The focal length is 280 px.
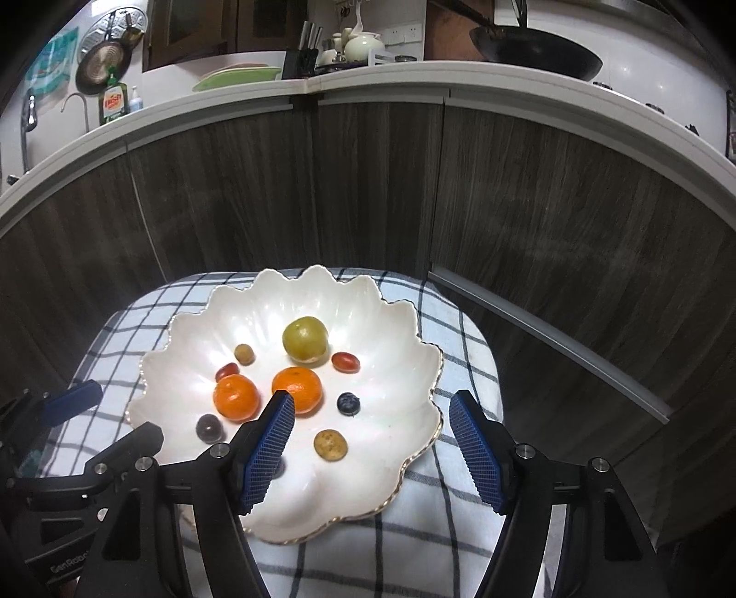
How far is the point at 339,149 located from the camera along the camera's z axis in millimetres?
565

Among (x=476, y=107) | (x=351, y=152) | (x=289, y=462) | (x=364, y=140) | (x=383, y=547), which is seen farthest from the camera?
(x=351, y=152)

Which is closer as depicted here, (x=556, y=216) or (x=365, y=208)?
(x=556, y=216)

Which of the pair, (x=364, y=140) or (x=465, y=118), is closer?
(x=465, y=118)

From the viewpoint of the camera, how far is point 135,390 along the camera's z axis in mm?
251

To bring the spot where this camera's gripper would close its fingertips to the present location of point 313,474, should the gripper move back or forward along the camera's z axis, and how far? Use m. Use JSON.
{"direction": "forward", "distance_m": 0.074}

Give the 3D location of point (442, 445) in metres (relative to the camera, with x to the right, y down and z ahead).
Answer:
(0.061, 0.114, 0.228)

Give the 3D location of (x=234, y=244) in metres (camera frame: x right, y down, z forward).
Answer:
(-0.341, -0.176, 0.619)

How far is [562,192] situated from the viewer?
0.991ft

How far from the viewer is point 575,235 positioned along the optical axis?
318mm

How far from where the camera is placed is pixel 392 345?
27.3 cm

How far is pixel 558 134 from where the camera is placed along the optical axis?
0.260m

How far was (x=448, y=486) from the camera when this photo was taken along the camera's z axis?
0.194 metres

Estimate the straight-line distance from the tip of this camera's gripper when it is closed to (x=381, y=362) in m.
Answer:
0.150

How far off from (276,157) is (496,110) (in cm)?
50.3

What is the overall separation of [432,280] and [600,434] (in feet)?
1.608

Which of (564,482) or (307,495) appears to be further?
(307,495)

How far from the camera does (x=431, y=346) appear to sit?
231 millimetres

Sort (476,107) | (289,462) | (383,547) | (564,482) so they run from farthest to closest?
(476,107)
(289,462)
(383,547)
(564,482)

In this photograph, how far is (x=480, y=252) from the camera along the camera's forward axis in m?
0.459

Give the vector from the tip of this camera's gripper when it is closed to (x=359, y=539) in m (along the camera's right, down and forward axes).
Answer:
(-0.012, 0.134, 0.038)

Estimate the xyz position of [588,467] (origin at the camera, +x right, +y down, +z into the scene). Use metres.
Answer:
(0.069, 0.049, 0.062)

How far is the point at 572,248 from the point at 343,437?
0.390 m

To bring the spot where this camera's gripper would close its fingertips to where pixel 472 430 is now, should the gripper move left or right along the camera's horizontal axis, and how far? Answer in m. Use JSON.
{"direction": "right", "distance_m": 0.033}

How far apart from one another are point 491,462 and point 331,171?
692 mm

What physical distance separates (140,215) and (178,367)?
40.8 centimetres

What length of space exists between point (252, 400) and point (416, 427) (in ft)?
0.480
